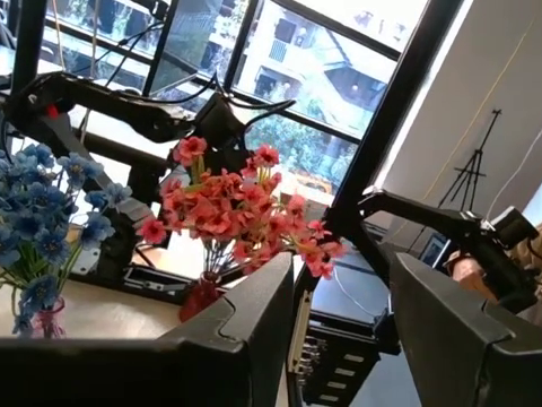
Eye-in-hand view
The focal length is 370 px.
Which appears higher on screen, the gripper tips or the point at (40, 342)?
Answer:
In the photo, the gripper tips appear higher than the point at (40, 342).
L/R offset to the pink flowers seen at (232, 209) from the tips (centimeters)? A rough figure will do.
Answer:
About 11 cm to the left.
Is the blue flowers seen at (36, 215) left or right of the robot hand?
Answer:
Left, judging by the image.
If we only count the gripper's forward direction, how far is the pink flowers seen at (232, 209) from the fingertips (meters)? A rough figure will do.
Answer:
0.35 m from the fingertips.
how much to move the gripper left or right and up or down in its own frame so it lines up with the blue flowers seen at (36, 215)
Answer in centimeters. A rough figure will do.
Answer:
The gripper should go 27 cm to the left and 7 cm down.
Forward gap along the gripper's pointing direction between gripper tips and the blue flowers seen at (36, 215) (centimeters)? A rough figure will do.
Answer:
Around 23 cm forward.
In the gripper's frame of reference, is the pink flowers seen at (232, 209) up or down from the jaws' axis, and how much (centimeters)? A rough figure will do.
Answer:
In the tool frame, the vertical correction needed to align with the pink flowers seen at (232, 209) is 11 cm down.
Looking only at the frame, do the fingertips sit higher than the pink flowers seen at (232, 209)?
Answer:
No.
